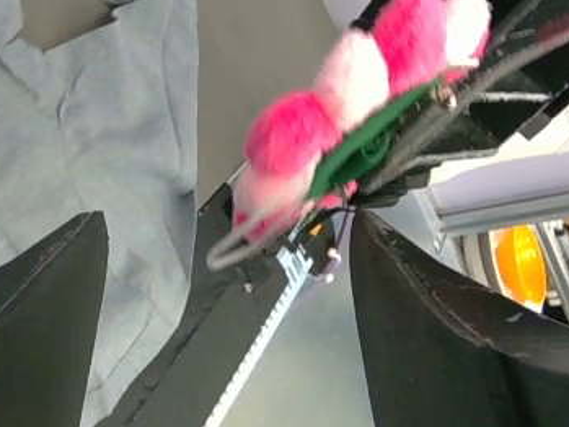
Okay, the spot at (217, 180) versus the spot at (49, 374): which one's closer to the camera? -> The spot at (49, 374)
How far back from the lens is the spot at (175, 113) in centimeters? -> About 49.7 centimetres
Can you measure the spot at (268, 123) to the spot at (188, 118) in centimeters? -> About 39.7 centimetres
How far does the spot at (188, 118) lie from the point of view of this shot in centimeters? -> About 50.4 centimetres
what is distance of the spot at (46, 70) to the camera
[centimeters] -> About 40.5 centimetres
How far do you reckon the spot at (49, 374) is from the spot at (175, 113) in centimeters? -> About 41.0 centimetres
